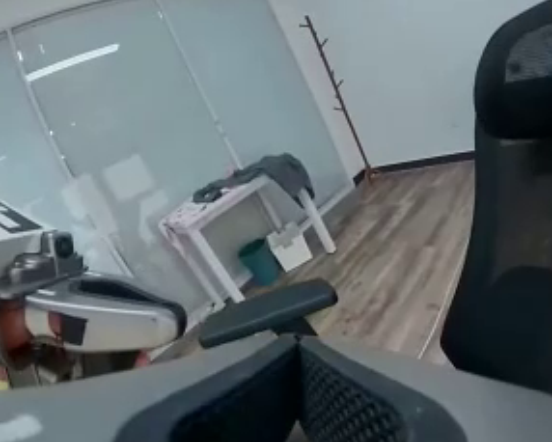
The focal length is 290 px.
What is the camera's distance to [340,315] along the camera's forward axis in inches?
57.08

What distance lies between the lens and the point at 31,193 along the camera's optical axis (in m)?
1.514

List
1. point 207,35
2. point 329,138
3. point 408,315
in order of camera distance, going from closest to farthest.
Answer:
point 408,315 < point 207,35 < point 329,138

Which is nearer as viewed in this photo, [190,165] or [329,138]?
[190,165]

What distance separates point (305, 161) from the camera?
2.644 m

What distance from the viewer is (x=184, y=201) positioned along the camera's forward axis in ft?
6.726

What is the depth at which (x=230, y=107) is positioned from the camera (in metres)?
2.220

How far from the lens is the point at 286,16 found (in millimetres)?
2440

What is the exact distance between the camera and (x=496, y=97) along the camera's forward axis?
11.86 inches

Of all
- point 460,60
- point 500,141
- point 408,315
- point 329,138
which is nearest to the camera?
point 500,141

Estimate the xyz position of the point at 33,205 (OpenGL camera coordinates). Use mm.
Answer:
(-1480, 66, -1524)

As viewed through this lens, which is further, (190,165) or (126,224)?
(190,165)

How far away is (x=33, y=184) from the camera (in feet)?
4.978

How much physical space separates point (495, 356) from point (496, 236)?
19.4cm

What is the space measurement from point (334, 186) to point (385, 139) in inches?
26.71

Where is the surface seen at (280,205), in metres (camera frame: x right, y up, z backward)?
(0.038, 0.127, -2.399)

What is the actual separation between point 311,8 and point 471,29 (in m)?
1.473

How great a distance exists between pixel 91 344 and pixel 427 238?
1768 mm

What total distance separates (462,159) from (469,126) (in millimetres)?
308

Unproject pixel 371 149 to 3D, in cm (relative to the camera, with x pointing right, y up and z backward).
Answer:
(97.0, 72.3, -280.0)

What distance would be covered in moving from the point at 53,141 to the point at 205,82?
116.5 cm

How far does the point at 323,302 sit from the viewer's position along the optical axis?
47.3 cm
